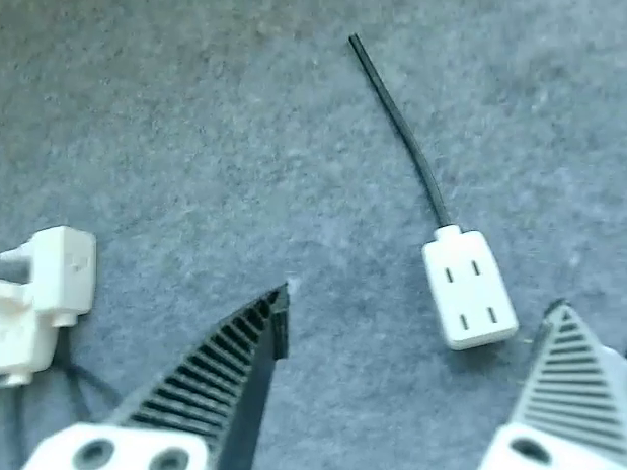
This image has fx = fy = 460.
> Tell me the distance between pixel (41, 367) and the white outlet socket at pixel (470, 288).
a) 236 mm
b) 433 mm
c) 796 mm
a)
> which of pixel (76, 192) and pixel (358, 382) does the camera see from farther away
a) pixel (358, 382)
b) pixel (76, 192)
b)
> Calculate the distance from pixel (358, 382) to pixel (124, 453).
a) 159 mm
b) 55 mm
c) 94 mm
a)
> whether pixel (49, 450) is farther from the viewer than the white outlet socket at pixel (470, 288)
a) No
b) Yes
a)
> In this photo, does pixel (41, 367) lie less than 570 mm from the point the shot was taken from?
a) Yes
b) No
a)
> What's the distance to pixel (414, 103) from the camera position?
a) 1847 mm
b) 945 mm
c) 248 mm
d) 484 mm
c)
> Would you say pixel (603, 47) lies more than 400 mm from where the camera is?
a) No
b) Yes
a)
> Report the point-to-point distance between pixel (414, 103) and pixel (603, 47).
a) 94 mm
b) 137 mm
a)
